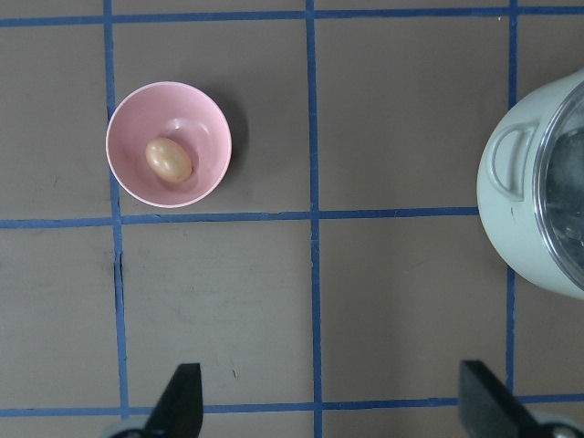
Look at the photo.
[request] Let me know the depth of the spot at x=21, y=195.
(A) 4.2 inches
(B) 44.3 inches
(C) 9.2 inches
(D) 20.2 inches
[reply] D
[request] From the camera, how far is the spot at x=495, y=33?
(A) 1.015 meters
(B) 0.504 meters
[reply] B
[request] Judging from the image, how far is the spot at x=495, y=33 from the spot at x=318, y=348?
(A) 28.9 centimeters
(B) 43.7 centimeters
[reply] B
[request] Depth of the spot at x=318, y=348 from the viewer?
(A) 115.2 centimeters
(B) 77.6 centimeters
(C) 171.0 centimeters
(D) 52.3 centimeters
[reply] D
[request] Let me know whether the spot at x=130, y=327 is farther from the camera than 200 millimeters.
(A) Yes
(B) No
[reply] A
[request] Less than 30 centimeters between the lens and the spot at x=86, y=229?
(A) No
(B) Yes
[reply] A
